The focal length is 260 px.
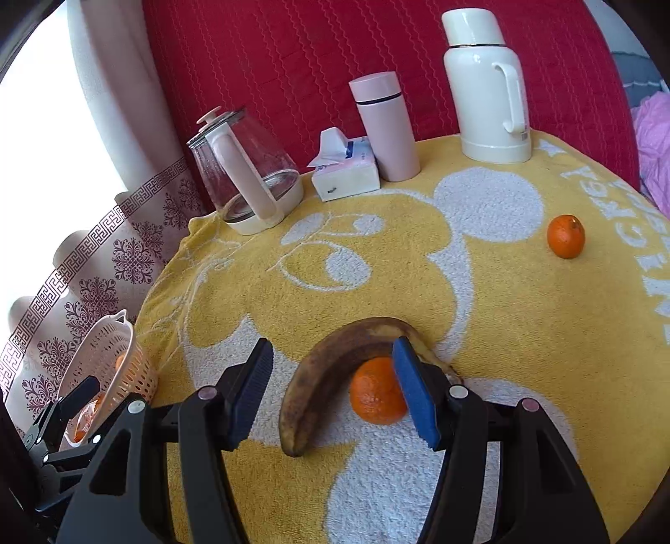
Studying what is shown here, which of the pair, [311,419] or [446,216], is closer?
[311,419]

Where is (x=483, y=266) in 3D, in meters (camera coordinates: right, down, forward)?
(0.128, -0.008, 0.193)

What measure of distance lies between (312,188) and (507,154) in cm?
32.6

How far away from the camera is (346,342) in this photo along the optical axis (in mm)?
166

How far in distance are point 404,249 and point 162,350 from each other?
0.313 metres

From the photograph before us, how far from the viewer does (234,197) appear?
371 millimetres

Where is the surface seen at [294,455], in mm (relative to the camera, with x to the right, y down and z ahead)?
(-24, 113, 131)

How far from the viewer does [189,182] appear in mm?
809

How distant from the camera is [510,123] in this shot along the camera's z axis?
0.242 m

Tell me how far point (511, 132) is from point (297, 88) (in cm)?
61.3

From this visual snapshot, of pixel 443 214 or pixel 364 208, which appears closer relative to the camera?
pixel 443 214

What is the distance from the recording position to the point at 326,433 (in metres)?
0.148

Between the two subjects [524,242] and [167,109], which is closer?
[524,242]

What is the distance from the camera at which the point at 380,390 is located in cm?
12.6

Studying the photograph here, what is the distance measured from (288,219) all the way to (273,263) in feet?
0.374

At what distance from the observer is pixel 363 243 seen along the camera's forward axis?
0.262m

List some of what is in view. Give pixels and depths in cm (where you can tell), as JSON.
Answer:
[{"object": "banana", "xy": [318, 377], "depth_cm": 15.5}, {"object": "small orange", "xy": [565, 235]}]

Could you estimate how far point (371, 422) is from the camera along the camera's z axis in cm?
13.1
